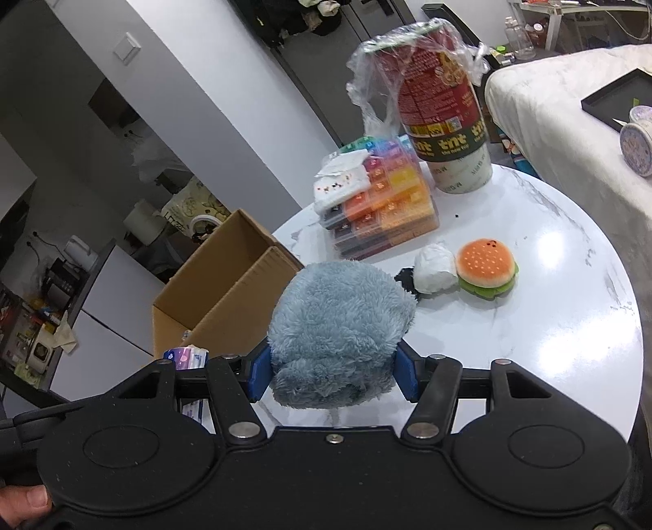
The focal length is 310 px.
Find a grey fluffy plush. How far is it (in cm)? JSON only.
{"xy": [340, 319], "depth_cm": 12.3}
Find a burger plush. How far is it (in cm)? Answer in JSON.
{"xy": [485, 263], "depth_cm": 24.0}
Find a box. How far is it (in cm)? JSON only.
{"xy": [209, 289], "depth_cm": 43.6}
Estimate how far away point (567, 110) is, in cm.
64.2
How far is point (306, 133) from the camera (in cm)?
142.5
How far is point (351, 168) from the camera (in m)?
0.382
